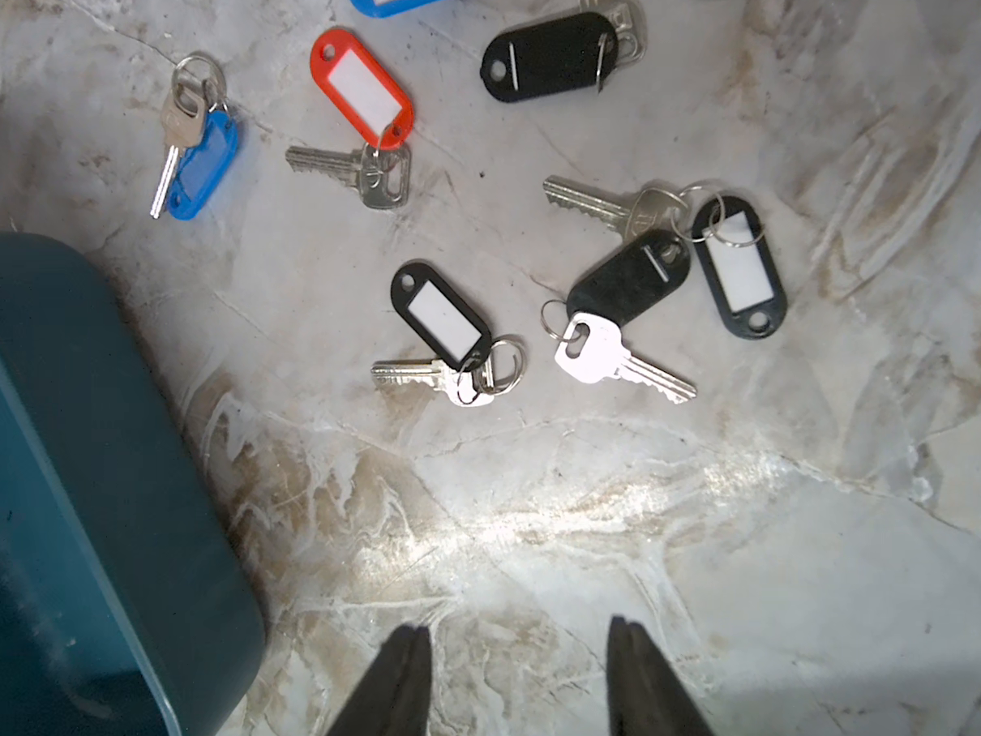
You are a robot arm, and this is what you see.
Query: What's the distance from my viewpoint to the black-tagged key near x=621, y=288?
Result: That's 19.8 cm.
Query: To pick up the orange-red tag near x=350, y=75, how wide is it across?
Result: About 2.2 cm, judging by the image.
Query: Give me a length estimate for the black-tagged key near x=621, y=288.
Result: 4.2 cm.
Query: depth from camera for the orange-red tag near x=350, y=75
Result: The orange-red tag near x=350, y=75 sits about 20.4 cm away.
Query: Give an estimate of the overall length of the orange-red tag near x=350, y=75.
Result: around 4.9 cm
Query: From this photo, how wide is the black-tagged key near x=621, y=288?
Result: Close to 2.2 cm.
